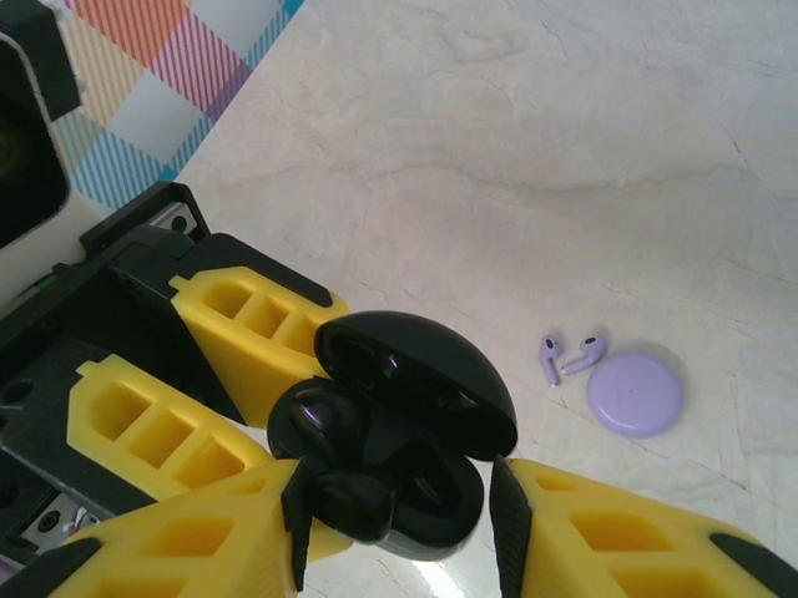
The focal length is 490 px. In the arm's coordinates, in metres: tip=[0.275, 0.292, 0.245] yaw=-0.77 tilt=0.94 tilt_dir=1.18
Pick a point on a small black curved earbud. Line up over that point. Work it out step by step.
Small black curved earbud: pixel (353, 495)
Going straight down, the gripper lands at: (400, 485)
Error right in the picture: about -0.004 m
Error up in the picture: about -0.002 m
Picture right, in the arm's axes = (cos(yaw), sin(yaw)) = (cos(-0.77), sin(-0.77)) = (0.718, -0.696)
Picture up, in the arm's axes = (-sin(yaw), cos(yaw)) = (0.696, 0.718)
Move = error right * picture right + error up * picture up = -0.004 * (0.718, -0.696) + (-0.002) * (0.696, 0.718) = (-0.004, 0.001) m
Target = tip + move = (0.275, 0.292) + (-0.004, 0.001) = (0.271, 0.293) m
Distance to move = sqrt((-0.004)^2 + 0.001^2) = 0.004 m
Lined up before moving (within 0.02 m)? 0.004 < 0.02, so yes
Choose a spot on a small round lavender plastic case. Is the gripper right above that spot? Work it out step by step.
Small round lavender plastic case: pixel (634, 391)
Going straight down, the gripper lands at: (400, 485)
Error right in the picture: about 0.039 m
Error up in the picture: about 0.053 m
Picture right, in the arm's axes = (cos(yaw), sin(yaw)) = (cos(-0.77), sin(-0.77)) = (0.718, -0.696)
Picture up, in the arm's axes = (-sin(yaw), cos(yaw)) = (0.696, 0.718)
Move = error right * picture right + error up * picture up = 0.039 * (0.718, -0.696) + 0.053 * (0.696, 0.718) = (0.065, 0.011) m
Target = tip + move = (0.275, 0.292) + (0.065, 0.011) = (0.340, 0.303) m
Distance to move = sqrt(0.065^2 + 0.011^2) = 0.066 m
Lined up (within 0.02 m)? 0.066 >= 0.02, so no
